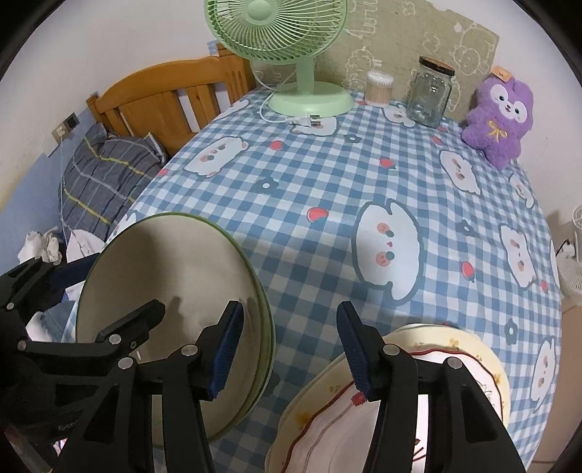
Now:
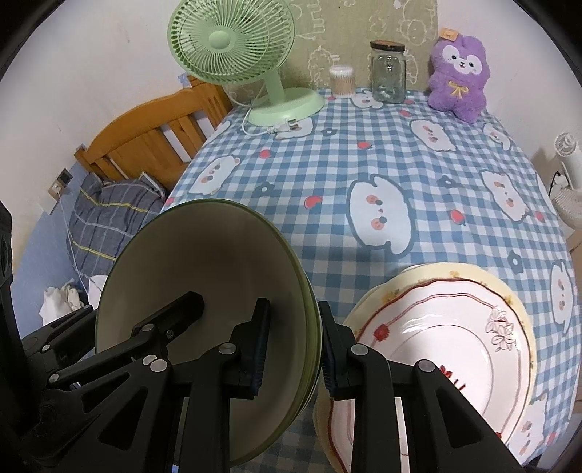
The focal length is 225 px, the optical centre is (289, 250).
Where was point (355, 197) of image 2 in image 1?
[365, 221]
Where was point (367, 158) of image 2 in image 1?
[387, 178]
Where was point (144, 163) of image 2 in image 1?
[152, 124]
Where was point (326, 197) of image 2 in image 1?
[333, 212]
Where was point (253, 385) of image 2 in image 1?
on the gripper
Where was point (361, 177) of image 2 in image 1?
[377, 199]
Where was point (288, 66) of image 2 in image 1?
[325, 58]
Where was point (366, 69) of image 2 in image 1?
[406, 84]
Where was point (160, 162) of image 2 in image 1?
[169, 126]
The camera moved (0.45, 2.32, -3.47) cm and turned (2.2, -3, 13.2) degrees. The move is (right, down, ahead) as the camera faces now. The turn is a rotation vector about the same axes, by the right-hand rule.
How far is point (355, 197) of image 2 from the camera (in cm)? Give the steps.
Match in image 1: (365, 221)
Lens distortion: small
Without the rotation = (365, 221) rotated by (-2.2, 3, -13.2) degrees = (370, 211)
Shift in x = 370 - 355 = 15 px
Pixels from centre = 370 - 289 = 81 px
Depth = (focal length * move right - pixels from centre * move ahead) / shift = (225 * 0.45 - 81 * (-3.47)) / 15 = (101.25 - (-281.07)) / 15 = 382.32 / 15 = 25.5 cm
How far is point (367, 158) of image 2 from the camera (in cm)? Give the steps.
Match in image 1: (387, 178)
Lens distortion: too large to triangulate
Depth ~ 29.2 cm
